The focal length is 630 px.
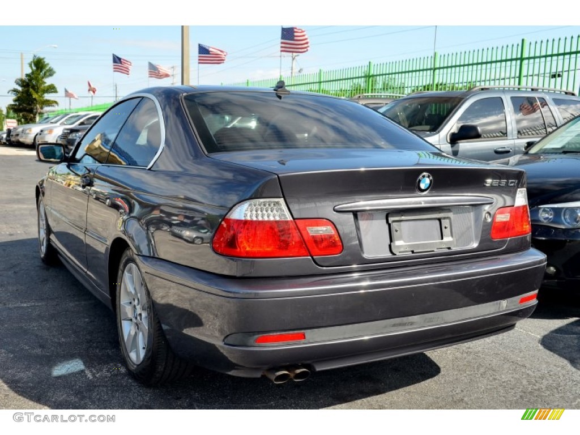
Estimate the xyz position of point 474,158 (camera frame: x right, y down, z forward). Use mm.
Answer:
(2272, -727, 7680)

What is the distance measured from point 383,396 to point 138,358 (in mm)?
1261

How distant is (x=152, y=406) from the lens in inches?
117

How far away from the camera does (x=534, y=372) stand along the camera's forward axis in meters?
3.44

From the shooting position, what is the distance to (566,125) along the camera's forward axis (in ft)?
20.2

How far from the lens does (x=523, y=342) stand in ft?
12.9

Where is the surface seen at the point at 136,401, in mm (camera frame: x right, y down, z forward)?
(-742, 890, 3027)

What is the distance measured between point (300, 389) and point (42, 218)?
140 inches

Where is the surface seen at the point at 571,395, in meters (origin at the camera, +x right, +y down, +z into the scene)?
(1.41, 0.90, 3.14)

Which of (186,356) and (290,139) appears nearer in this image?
(186,356)

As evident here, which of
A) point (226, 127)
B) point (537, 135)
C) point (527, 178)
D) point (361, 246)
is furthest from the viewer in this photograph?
point (537, 135)

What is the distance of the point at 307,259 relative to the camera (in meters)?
2.54

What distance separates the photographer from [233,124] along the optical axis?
10.8 ft

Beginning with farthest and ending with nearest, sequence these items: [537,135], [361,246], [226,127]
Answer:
[537,135], [226,127], [361,246]

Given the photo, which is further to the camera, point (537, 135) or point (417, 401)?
point (537, 135)

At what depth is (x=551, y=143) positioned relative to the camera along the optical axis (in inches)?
234

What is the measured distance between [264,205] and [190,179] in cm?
54

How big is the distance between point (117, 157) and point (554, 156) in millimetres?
3656

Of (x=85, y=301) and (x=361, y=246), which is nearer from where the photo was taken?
(x=361, y=246)

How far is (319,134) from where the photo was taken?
3453 millimetres

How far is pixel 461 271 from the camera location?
2.81 metres

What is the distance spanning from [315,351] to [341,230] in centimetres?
50

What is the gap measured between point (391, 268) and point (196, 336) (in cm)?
89
